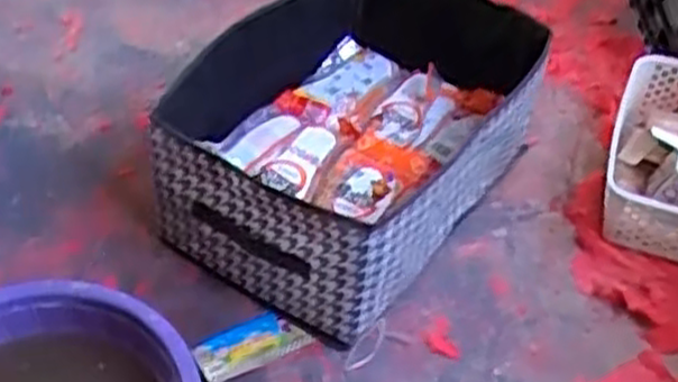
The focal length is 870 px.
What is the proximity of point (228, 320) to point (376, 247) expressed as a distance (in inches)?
9.10

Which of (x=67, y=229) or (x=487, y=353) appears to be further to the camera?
(x=67, y=229)

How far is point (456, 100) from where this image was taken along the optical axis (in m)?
1.15

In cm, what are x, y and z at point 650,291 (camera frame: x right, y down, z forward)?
(36.2, 11.7, 101.9)

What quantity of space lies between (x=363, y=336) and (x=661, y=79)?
1.912 feet

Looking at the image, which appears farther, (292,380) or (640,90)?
(640,90)

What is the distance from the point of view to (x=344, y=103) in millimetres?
1137

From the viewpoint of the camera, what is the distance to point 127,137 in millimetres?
1106

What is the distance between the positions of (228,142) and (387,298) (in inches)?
12.41

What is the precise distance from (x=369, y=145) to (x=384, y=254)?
0.23m

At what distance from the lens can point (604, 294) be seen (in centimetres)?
101.4

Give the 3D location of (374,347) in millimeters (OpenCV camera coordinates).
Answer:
(38, 168, 935)

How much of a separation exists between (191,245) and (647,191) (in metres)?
0.56

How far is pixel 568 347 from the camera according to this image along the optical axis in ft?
3.11

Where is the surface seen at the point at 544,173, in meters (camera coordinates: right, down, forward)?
(0.268, -0.022, 1.144)

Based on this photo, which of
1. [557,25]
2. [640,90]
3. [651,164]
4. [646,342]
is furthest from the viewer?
[557,25]

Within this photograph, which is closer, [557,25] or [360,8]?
[360,8]

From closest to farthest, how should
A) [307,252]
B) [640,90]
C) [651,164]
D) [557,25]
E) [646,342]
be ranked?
[307,252], [646,342], [651,164], [640,90], [557,25]

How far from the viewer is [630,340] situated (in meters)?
0.96

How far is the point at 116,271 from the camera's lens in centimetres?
102.0

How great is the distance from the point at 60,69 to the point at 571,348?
84.7 cm

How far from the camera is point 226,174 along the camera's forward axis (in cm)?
86.5

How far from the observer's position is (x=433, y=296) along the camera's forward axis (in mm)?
997
